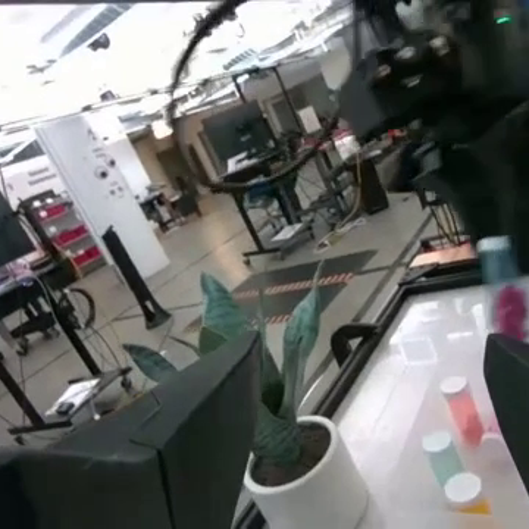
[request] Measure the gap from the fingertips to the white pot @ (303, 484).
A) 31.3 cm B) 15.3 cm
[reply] A
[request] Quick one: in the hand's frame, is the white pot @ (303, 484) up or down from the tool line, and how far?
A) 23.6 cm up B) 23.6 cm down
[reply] B
